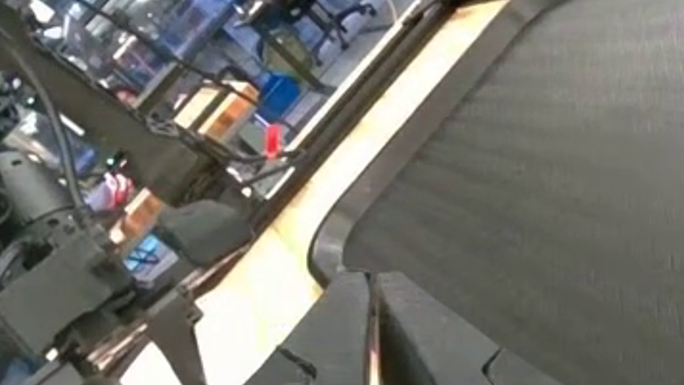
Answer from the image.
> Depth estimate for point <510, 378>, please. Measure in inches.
Approx. 2.7 inches.
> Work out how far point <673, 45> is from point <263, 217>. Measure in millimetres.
Approx. 480 millimetres.
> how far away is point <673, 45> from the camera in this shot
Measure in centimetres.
Approx. 39.1 centimetres.
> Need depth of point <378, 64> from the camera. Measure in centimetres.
Approx. 80.1 centimetres.
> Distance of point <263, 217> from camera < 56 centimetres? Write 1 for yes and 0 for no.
0
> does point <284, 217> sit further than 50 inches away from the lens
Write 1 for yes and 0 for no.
0
